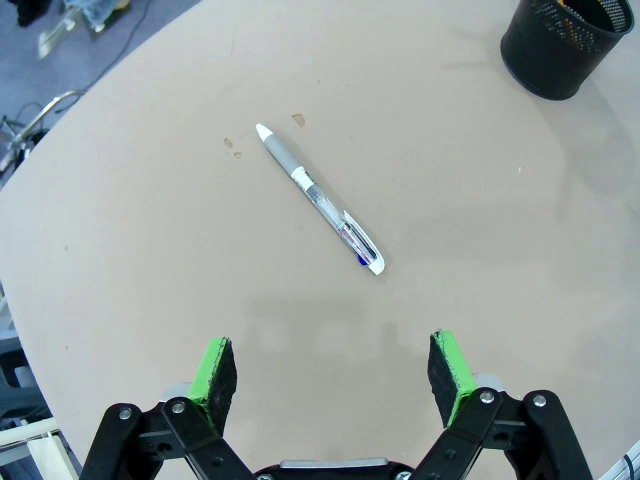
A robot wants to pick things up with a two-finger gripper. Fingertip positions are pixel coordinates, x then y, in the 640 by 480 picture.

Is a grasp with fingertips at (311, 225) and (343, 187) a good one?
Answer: Yes

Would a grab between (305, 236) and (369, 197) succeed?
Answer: Yes

